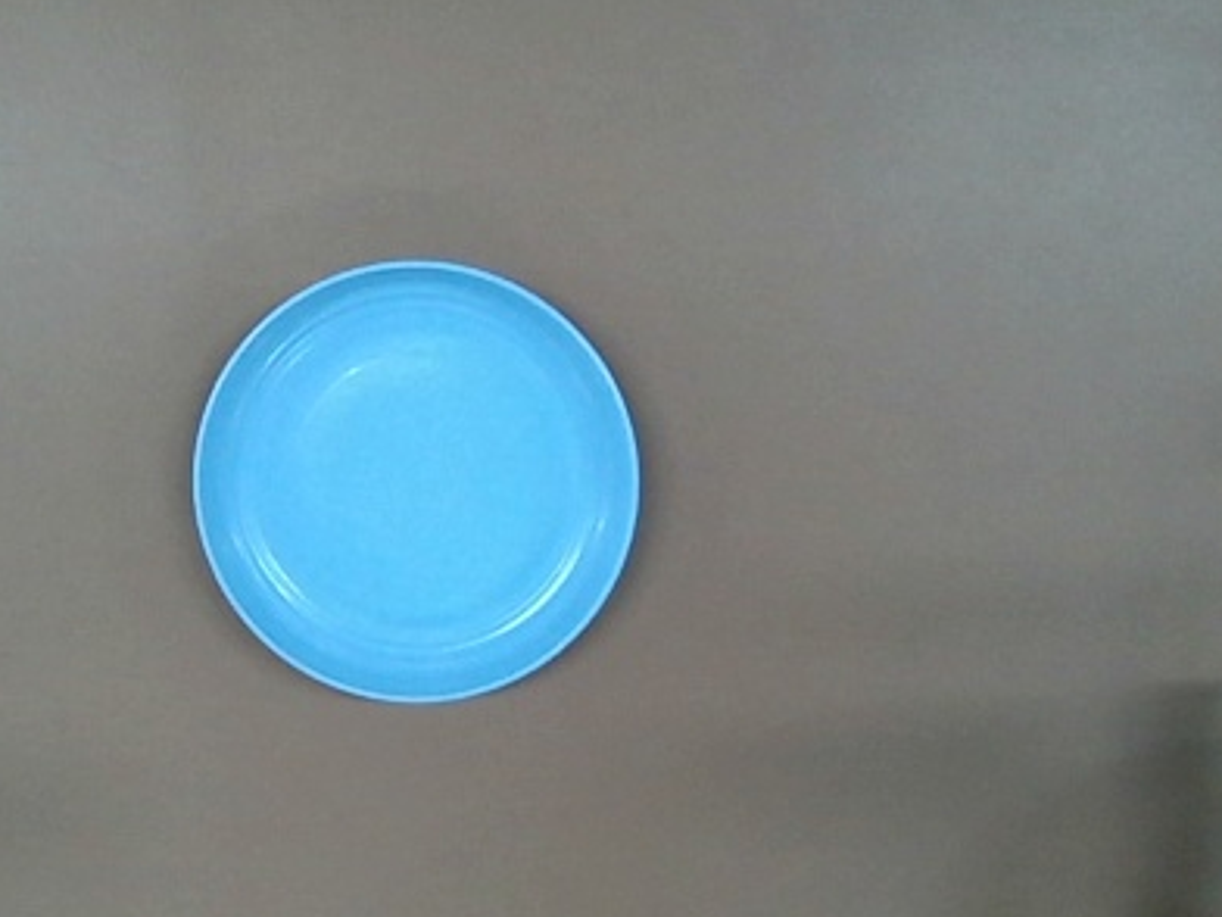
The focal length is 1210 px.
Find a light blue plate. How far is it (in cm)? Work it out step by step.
Position in the image: (416, 441)
Opposite edges: (194, 481), (637, 481)
Apparent span = 637 - 194 = 443 px
Real span ≈ 20.0 cm
Depth = focal length * real span / apparent span = 1210 * 20.0 / 443 = 54.6 cm
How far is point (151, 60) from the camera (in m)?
0.534
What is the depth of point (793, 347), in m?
0.550
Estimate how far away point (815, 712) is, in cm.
57.8
